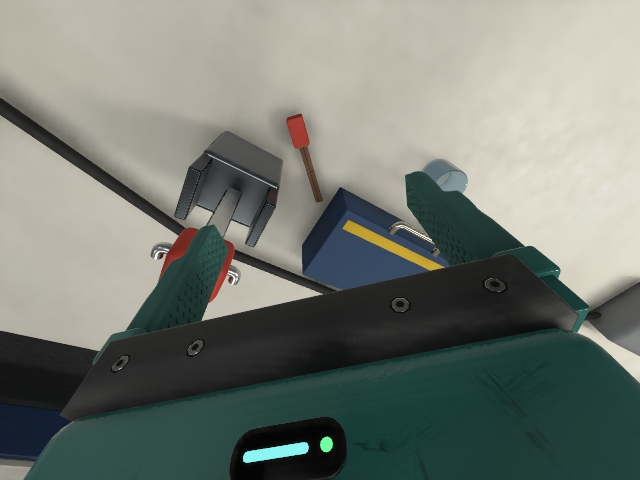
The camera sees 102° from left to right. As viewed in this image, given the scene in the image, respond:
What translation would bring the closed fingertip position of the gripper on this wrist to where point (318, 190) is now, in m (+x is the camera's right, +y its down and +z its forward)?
(0.003, -0.080, 0.342)

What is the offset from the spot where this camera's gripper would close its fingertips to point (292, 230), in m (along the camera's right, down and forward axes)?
(-0.054, -0.006, 0.405)

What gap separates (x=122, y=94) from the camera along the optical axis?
396mm

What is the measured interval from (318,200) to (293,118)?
157 millimetres

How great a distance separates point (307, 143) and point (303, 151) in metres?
0.03

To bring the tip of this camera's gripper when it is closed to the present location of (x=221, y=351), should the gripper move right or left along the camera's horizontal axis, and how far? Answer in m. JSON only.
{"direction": "left", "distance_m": 0.018}

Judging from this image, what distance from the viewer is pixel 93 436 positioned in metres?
0.05

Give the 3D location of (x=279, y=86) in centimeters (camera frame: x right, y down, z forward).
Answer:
(-6.3, -23.9, 40.3)

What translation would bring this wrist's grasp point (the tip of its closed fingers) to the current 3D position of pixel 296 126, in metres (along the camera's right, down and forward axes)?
(-0.032, -0.164, 0.257)

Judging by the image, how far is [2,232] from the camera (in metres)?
0.52

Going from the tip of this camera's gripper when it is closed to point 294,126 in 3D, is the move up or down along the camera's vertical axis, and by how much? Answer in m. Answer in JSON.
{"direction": "up", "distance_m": 0.164}

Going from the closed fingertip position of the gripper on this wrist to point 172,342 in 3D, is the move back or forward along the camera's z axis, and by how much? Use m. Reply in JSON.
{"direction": "back", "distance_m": 0.085}

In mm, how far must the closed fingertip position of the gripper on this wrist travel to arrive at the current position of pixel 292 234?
414

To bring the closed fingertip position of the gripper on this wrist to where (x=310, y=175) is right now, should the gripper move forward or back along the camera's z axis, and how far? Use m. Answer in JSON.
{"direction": "forward", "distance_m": 0.324}

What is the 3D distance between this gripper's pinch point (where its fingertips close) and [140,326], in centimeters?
9.5

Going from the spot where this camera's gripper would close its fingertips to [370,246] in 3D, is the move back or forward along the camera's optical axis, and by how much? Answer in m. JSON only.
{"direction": "forward", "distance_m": 0.322}

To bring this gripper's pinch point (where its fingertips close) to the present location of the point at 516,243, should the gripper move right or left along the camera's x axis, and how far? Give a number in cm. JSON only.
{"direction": "right", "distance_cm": 6.7}

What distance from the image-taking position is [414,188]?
12.9cm

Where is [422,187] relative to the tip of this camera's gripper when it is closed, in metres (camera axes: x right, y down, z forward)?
(0.055, -0.010, -0.027)
